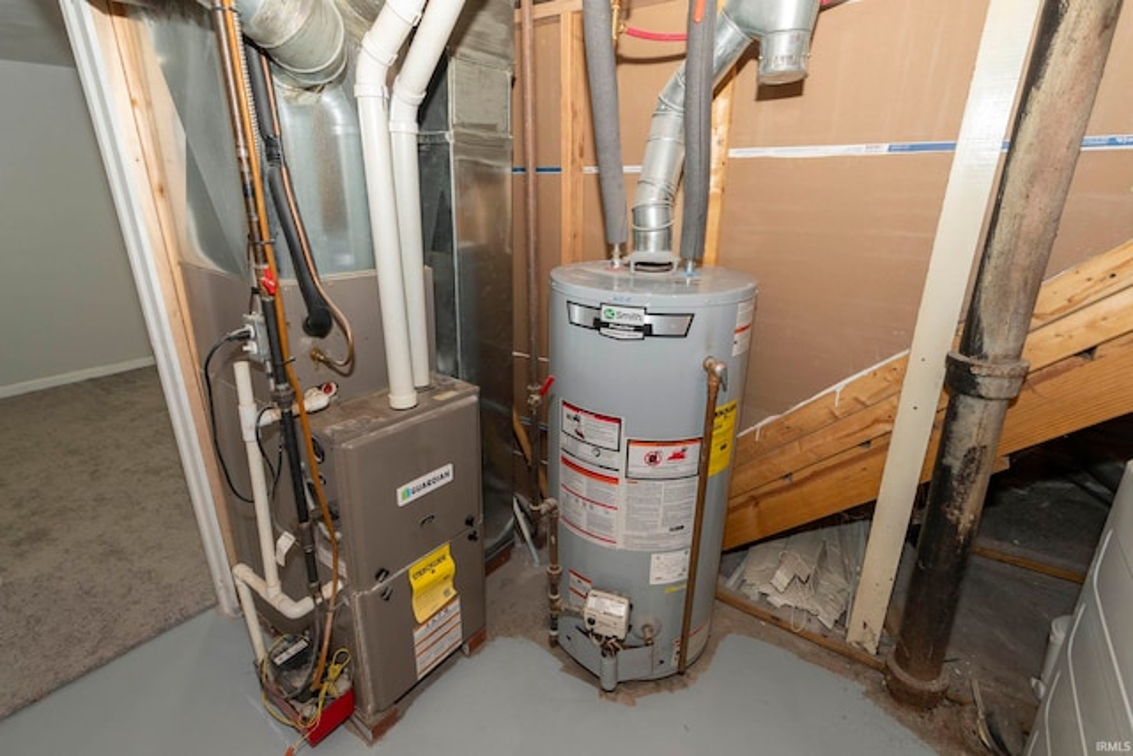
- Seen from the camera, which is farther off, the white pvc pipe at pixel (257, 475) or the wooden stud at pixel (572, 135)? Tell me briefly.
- Looks like the wooden stud.
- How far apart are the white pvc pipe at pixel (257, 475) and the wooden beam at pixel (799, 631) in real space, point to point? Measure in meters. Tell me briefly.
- Looks like 2.10 m.
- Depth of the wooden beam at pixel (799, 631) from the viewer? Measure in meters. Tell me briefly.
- About 2.54 m from the camera.
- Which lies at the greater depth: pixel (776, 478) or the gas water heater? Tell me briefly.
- Pixel (776, 478), I'd say.
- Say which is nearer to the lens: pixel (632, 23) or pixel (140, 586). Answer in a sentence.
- Pretty sure it's pixel (632, 23).
